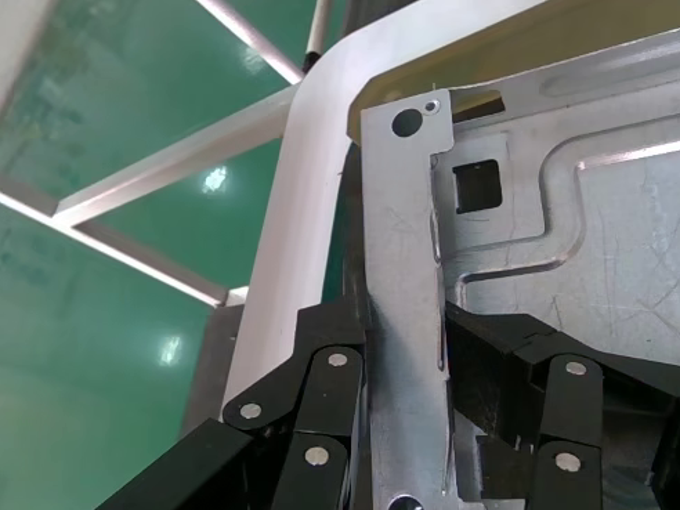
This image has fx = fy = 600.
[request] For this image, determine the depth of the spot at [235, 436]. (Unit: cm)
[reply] 10.1 centimeters
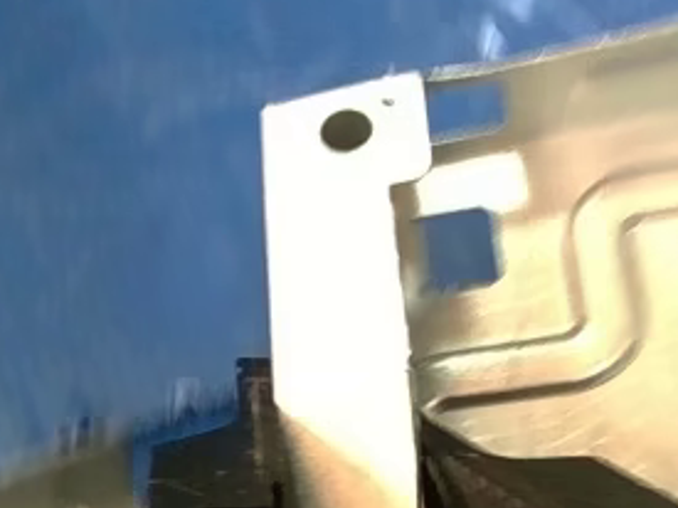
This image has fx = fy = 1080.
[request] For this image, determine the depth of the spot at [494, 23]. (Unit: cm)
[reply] 27.2 centimeters
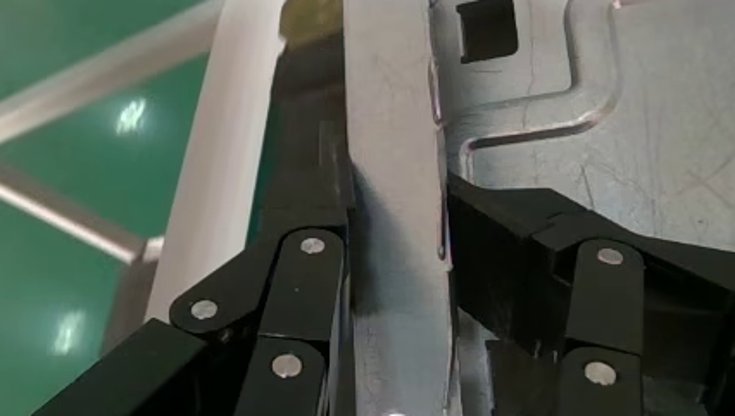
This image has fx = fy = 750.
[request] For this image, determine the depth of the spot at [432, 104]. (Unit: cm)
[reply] 15.4 centimeters
